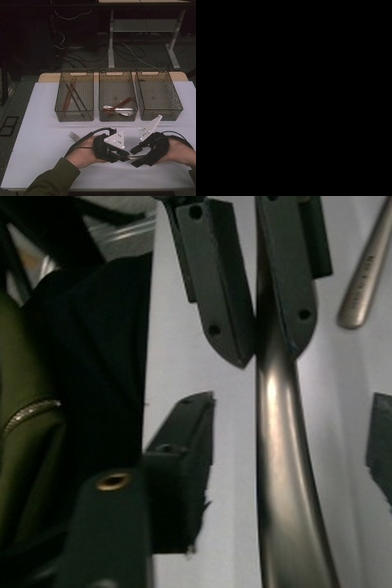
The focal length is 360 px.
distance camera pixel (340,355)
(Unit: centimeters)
15.0 centimetres.
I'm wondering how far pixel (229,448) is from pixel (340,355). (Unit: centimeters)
Around 6.4 centimetres.
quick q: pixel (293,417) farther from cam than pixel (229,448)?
No
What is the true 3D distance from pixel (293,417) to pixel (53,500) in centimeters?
Approximately 22.0 centimetres.
